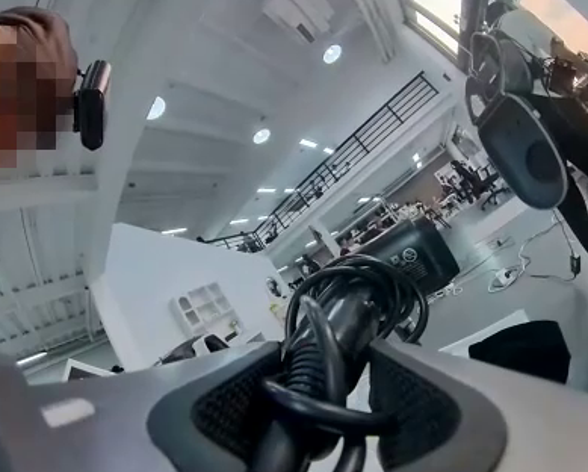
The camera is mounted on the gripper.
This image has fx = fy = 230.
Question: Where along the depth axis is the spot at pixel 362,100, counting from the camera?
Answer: ~614.0 cm

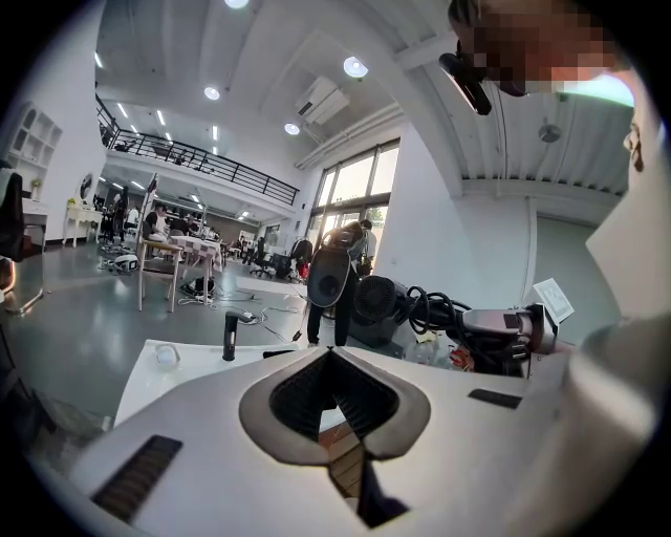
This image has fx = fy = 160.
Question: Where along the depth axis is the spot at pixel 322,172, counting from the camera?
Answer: ~588.1 cm

